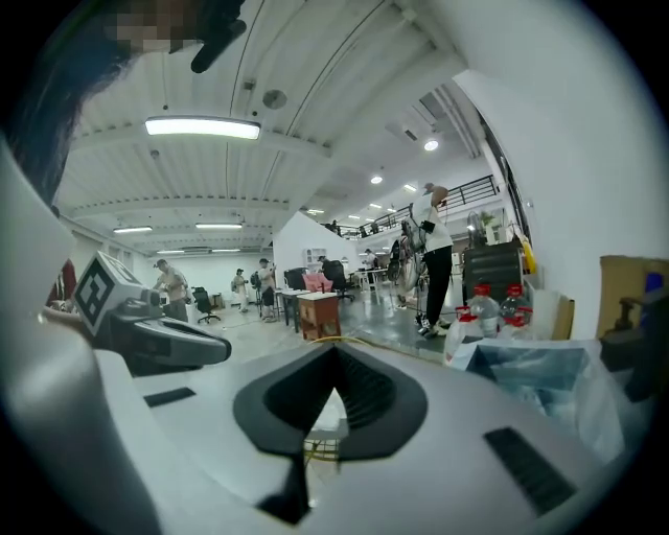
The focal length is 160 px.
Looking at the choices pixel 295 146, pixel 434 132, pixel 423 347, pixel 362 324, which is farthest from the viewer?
pixel 434 132

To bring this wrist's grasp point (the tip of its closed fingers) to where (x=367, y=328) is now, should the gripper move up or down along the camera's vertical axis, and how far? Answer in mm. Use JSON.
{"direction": "down", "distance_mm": 845}

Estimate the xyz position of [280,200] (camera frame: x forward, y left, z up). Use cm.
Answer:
(337.7, 120.3, 147.6)

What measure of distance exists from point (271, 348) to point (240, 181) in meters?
2.928

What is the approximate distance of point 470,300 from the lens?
1025 millimetres

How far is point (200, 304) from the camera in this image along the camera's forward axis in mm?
3863

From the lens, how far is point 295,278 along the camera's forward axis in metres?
4.212

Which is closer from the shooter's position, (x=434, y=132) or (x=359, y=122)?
(x=359, y=122)

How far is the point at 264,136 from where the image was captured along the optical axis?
1478 mm

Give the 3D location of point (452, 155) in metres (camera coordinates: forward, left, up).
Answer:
(4.261, -4.408, 4.024)

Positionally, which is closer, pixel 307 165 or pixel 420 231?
pixel 420 231

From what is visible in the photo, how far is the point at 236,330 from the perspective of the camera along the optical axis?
3.077 metres

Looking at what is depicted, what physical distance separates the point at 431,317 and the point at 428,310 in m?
0.075

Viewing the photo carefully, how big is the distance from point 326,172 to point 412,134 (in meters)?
3.802

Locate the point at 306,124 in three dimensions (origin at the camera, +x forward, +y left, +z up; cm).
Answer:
(153.5, 31.8, 170.5)

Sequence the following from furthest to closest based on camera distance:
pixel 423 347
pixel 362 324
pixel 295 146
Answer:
pixel 362 324, pixel 295 146, pixel 423 347

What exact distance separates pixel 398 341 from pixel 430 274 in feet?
2.545

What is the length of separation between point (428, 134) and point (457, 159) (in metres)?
1.506

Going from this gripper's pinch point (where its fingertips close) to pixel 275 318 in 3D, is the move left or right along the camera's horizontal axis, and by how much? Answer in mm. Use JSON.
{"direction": "left", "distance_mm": 1532}

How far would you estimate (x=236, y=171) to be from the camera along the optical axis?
7.022 feet

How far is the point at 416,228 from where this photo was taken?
146.1 cm

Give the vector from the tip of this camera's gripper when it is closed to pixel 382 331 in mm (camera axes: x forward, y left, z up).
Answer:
(1724, -626, -801)

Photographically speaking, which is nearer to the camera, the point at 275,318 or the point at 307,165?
the point at 307,165

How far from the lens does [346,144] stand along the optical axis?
66.76 inches

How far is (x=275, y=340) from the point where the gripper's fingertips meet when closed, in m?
2.959

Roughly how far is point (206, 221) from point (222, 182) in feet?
6.507

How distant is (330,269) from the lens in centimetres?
435.7
